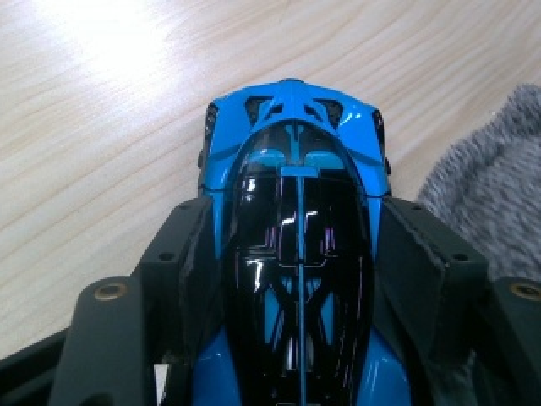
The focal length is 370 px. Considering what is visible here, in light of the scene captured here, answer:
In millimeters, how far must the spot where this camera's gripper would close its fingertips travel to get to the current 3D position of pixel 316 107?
48

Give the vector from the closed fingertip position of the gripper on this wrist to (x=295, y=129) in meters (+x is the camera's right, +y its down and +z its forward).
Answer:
(0.001, -0.032, 0.007)

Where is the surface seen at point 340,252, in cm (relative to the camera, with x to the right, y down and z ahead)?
(1.7, 1.2, 8.9)

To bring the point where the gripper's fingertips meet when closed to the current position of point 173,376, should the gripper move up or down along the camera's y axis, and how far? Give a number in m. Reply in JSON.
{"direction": "down", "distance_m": 0.029}

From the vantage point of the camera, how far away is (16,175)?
14.5cm

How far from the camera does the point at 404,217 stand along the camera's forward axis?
0.085 meters

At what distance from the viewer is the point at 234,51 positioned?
0.620ft

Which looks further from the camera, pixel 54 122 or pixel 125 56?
pixel 125 56

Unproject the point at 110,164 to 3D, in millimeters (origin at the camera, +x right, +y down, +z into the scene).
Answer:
(-66, -16, 150)

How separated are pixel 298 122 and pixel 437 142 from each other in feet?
0.256

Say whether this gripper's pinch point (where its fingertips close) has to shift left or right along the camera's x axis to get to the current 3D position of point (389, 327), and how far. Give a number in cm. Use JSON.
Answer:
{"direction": "right", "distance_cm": 2.0}

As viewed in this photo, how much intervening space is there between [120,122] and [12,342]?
0.309 feet

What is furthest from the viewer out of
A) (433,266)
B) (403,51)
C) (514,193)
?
(403,51)

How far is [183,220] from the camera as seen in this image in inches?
3.34

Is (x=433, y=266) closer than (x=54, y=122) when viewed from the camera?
Yes

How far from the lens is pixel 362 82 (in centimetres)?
18.4

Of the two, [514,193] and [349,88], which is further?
[349,88]

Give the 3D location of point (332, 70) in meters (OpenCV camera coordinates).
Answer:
(0.031, -0.067, 0.186)

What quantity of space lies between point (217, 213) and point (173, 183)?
54mm

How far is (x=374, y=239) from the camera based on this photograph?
99 mm

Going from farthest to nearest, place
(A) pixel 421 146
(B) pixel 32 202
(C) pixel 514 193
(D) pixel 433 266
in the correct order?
1. (A) pixel 421 146
2. (B) pixel 32 202
3. (C) pixel 514 193
4. (D) pixel 433 266

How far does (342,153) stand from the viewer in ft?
0.371

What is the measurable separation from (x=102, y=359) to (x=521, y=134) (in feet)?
0.467

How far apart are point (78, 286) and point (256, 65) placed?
0.425 feet

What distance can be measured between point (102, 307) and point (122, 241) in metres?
0.078

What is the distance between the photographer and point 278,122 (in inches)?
4.93

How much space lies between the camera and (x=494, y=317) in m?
0.062
